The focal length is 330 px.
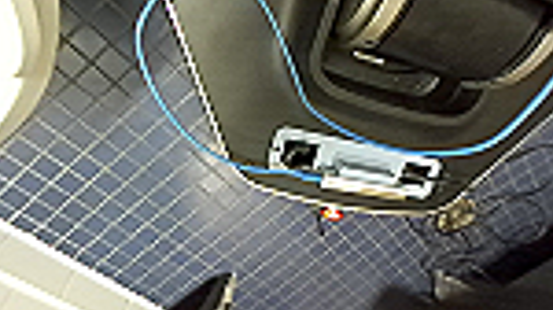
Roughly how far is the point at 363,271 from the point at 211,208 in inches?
20.34

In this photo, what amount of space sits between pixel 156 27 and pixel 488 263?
1212 mm

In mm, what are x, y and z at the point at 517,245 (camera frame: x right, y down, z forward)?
(799, 299, 1077)

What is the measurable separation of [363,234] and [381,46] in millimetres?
730

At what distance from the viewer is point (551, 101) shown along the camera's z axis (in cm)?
42.7

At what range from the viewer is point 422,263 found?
103.6 centimetres

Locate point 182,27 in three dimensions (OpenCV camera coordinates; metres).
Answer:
(-0.089, -0.120, 0.315)

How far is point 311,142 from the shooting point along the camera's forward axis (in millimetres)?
377

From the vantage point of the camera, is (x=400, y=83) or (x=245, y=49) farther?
(x=400, y=83)

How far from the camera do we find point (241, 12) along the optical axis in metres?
0.319

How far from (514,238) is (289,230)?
769 millimetres

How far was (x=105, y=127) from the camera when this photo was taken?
0.666m

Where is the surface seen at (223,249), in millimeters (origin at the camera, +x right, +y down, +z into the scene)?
(-139, 244, 854)

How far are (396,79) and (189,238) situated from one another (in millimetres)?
618

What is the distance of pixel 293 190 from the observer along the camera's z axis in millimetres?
392

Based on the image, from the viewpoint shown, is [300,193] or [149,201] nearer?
[300,193]

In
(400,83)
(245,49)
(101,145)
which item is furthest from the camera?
(101,145)

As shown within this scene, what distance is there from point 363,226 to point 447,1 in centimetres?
73.9

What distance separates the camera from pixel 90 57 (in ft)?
1.997

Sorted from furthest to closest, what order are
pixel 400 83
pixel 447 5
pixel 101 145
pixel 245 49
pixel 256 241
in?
1. pixel 256 241
2. pixel 101 145
3. pixel 400 83
4. pixel 245 49
5. pixel 447 5

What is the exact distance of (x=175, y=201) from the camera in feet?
2.511

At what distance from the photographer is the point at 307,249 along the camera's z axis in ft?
2.994

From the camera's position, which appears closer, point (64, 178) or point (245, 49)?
point (245, 49)
